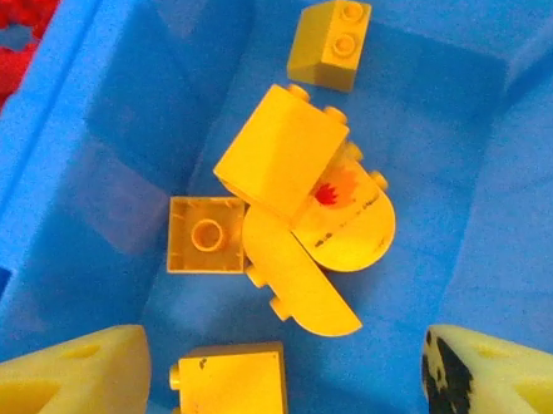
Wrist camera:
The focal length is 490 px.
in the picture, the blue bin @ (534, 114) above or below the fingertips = Above
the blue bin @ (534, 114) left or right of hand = Right
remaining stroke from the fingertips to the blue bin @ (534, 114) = 11.2 cm
